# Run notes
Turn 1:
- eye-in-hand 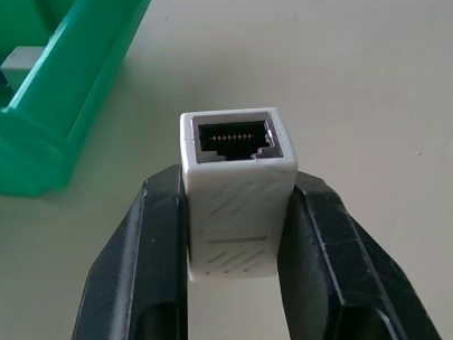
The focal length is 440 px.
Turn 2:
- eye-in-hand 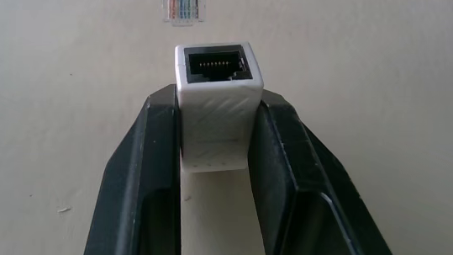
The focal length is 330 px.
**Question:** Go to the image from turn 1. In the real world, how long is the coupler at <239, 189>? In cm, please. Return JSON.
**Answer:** {"result_cm": 3.6}

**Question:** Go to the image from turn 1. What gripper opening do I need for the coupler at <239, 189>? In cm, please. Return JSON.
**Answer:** {"result_cm": 2.0}

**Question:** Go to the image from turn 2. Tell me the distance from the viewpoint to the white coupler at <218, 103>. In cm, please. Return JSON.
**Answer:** {"result_cm": 8.0}

